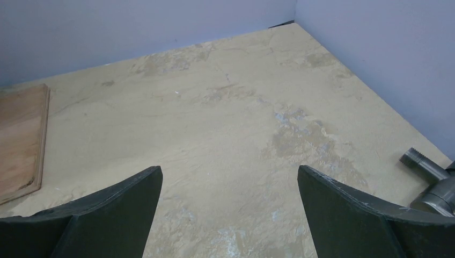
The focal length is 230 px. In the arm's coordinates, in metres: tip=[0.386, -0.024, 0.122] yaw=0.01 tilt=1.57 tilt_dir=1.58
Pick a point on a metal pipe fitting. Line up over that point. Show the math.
Metal pipe fitting: pixel (429, 174)
Where the gripper would land: (241, 236)
Error right in the picture ~ 0.198 m
Error up in the picture ~ 0.048 m
Picture right, in the arm's axes = (cos(yaw), sin(yaw)) = (cos(0.01), sin(0.01)) = (1.000, 0.010)
Picture up, in the arm's axes = (-sin(yaw), cos(yaw)) = (-0.010, 1.000)
Move = error right * picture right + error up * picture up = 0.198 * (1.000, 0.010) + 0.048 * (-0.010, 1.000) = (0.198, 0.050) m
Target = tip + move = (0.386, -0.024) + (0.198, 0.050) = (0.584, 0.026) m
Distance to move = sqrt(0.198**2 + 0.050**2) = 0.204 m
Lined up already (within 0.02 m)? 0.204 >= 0.02, so no
